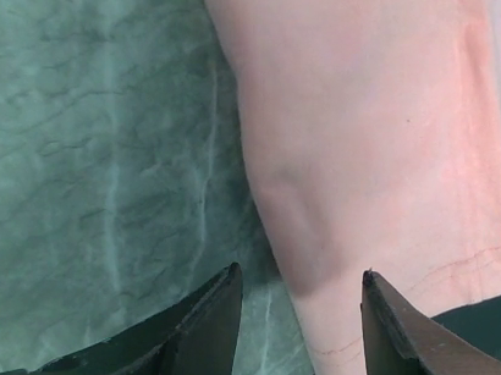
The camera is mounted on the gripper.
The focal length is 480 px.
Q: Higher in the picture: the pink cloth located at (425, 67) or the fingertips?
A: In the picture, the pink cloth located at (425, 67) appears higher than the fingertips.
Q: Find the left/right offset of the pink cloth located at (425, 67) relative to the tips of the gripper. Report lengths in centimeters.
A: Around 4.6cm right.
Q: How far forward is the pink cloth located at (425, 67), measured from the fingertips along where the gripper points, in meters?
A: About 0.085m, forward only.
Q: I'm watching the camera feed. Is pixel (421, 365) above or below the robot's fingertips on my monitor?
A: Pixel (421, 365) appears below the robot's fingertips in the picture.
